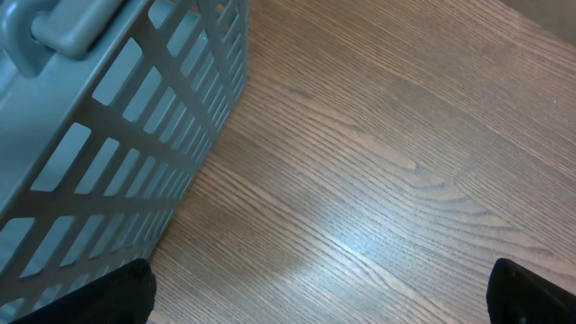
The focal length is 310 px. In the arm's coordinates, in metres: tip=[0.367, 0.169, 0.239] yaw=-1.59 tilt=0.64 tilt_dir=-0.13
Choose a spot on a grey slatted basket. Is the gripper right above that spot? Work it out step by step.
Grey slatted basket: at (168, 70)
Where the gripper would land: (285, 240)
Offset right in the picture ≈ -0.062 m
Offset up in the picture ≈ 0.086 m
Picture right, in the arm's axes = (cos(yaw), sin(yaw)) = (cos(-1.59), sin(-1.59)) = (-0.019, -1.000)
Picture up, in the arm's axes = (-sin(yaw), cos(yaw)) = (1.000, -0.019)
Move = offset right × picture right + offset up × picture up = -0.062 × (-0.019, -1.000) + 0.086 × (1.000, -0.019) = (0.087, 0.060) m
Goal = tip + move = (0.367, 0.169) + (0.087, 0.060) = (0.454, 0.229) m
Length of the move = √(0.087² + 0.060²) = 0.106 m
Lined up (within 0.02 m)? 0.106 ≥ 0.02, so no
